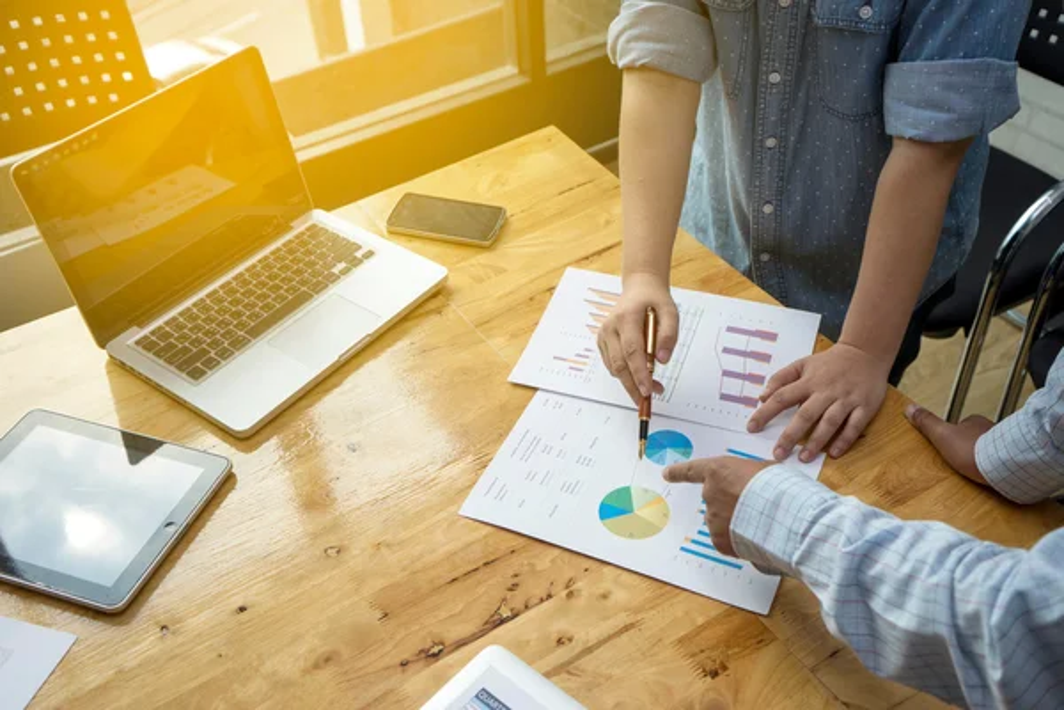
measured depth of the white chart paper at column 621, row 496 ... 1.19 meters
the silver laptop measured width ... 0.35 meters
the white chart paper at column 621, row 496 size along longest axis ... 0.27 meters
